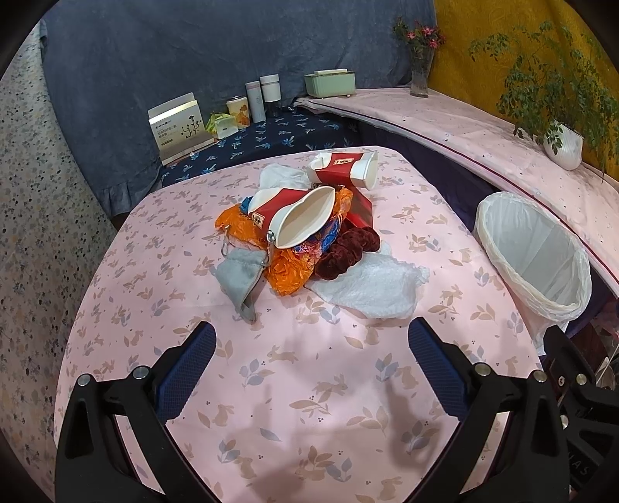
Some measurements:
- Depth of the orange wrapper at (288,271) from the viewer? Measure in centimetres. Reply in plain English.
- Seen from the camera, the orange wrapper at (288,271) lies at a depth of 24.5 centimetres.
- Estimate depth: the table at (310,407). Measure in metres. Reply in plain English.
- The table at (310,407) has a depth from the camera of 0.175 metres.
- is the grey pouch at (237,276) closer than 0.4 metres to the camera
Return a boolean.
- True
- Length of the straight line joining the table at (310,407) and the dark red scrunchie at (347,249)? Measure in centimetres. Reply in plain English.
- Measured in 3D, the distance from the table at (310,407) to the dark red scrunchie at (347,249) is 15.4 centimetres.
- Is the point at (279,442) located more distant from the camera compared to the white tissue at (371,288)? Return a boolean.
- False
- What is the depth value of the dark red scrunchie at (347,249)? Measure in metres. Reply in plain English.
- The distance from the camera to the dark red scrunchie at (347,249) is 0.234 metres.
